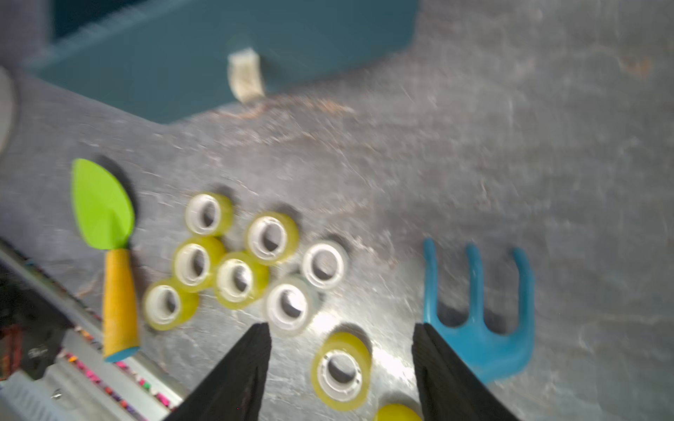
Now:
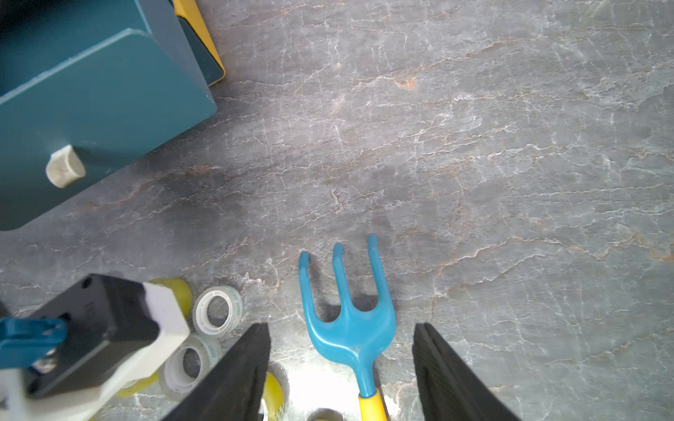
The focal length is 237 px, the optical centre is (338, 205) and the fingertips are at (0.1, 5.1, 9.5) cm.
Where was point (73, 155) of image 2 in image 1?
[258, 66]
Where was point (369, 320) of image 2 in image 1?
[498, 345]
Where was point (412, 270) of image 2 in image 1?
[557, 307]
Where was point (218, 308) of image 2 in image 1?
[324, 262]
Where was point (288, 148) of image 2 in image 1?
[439, 111]
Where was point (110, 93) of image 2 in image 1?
out of view
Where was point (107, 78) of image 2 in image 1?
out of view
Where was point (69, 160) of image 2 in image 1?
[254, 72]
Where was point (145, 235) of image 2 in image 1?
[261, 161]
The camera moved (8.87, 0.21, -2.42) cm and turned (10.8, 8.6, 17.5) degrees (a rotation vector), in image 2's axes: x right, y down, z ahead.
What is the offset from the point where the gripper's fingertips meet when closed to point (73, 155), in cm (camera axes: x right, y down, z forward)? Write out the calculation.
In image 1: (258, 66)
Lens distortion: small
With the camera's turn undone = (258, 66) rotated by (-10.8, -8.6, -17.5) degrees = (192, 147)
Shift in x = 192 - 73 = 119 px
Pixels from centre = 192 - 338 = -146 px
Depth = (focal length · move right - pixels from centre · move ahead) / shift = (237 · 8.87 - (-146) · (-2.42)) / 119 = (2102.19 - 353.32) / 119 = 1748.87 / 119 = 14.7 cm
Right of the camera ≈ -16.5 cm
Down from the camera ≈ -2.9 cm
From the fingertips = (right, down, depth) - fingertips = (-16.5, -2.9, 14.7) - (0.1, 5.1, 9.5) = (-16.6, -8.0, 5.2) cm
Between the fingers? no
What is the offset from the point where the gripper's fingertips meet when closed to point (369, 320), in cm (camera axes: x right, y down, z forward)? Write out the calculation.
In image 1: (498, 345)
Lens distortion: small
With the camera's turn undone = (498, 345) rotated by (-10.8, -8.6, -17.5) degrees = (506, 340)
Shift in x = 506 - 369 = 137 px
Pixels from centre = 506 - 338 = 168 px
Depth = (focal length · move right - pixels from centre · move ahead) / shift = (237 · 8.87 - 168 · (-2.42)) / 137 = (2102.19 - (-406.56)) / 137 = 2508.75 / 137 = 18.3 cm
Right of the camera ≈ 2.5 cm
Down from the camera ≈ 8.4 cm
From the fingertips = (right, down, depth) - fingertips = (2.5, 8.4, 18.3) - (0.1, 5.1, 9.5) = (2.4, 3.3, 8.8) cm
Between the fingers? no
